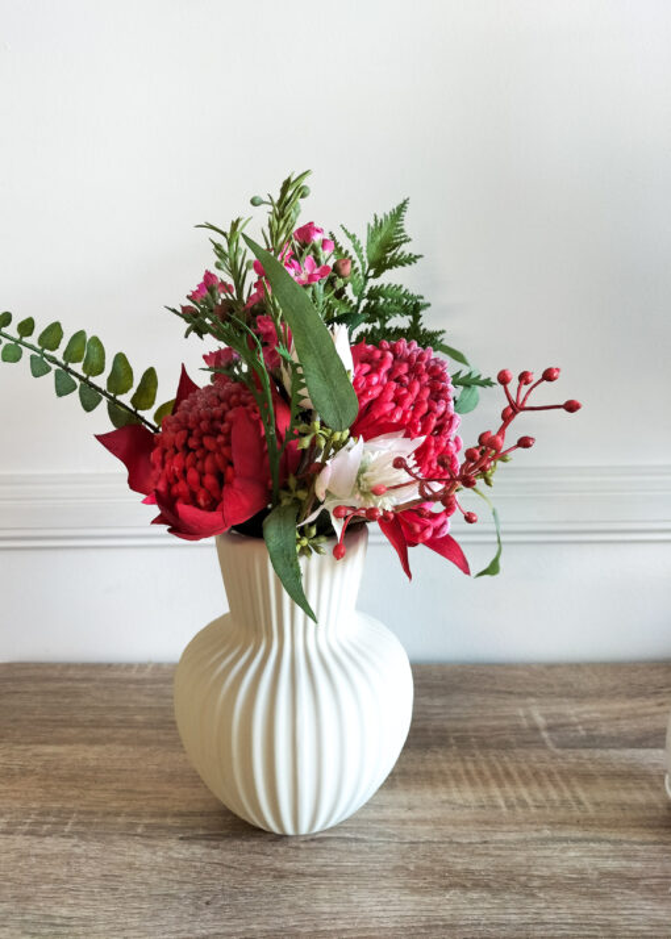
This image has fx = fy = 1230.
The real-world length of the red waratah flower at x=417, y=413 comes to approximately 154mm.
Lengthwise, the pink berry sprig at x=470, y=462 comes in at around 184mm.
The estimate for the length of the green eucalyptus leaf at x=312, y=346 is 132mm.
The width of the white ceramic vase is 170mm.
